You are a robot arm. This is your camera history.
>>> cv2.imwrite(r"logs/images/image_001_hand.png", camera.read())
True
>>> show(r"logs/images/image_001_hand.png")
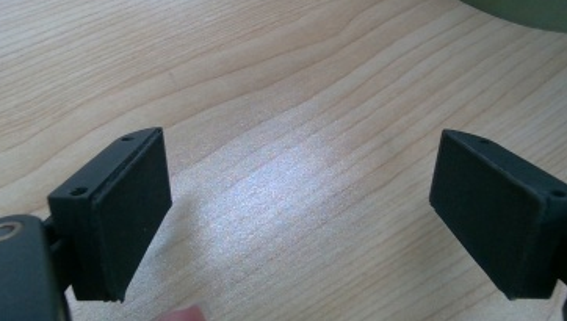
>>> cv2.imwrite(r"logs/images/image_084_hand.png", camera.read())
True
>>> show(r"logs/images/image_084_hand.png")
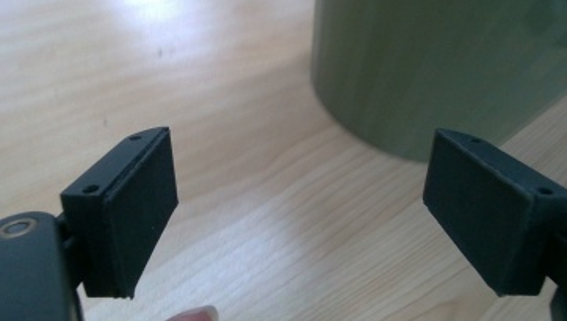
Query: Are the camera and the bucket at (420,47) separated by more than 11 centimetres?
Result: Yes.
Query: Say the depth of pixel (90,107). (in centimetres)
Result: 23.8 centimetres.
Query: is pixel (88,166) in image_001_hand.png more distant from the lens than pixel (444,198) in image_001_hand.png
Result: No.
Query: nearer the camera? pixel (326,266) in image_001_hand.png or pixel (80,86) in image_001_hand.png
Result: Pixel (326,266) in image_001_hand.png.
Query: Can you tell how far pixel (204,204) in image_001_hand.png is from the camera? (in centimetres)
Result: 11.7 centimetres.
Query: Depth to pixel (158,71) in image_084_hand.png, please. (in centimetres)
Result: 26.3 centimetres.
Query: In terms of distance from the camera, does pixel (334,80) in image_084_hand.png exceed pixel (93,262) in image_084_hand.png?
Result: Yes.
